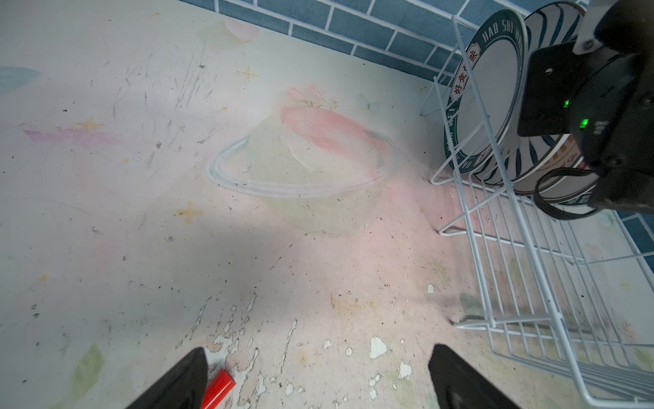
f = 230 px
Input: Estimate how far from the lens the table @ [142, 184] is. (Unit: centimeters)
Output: 23.2 centimeters
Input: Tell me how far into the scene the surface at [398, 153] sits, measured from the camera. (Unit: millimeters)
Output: 363 millimeters
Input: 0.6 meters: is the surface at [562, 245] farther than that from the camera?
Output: no
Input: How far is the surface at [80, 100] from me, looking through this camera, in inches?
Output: 9.8 inches
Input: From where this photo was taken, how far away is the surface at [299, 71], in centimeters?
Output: 37.1 centimeters
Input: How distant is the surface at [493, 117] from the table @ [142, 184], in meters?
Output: 0.404 meters
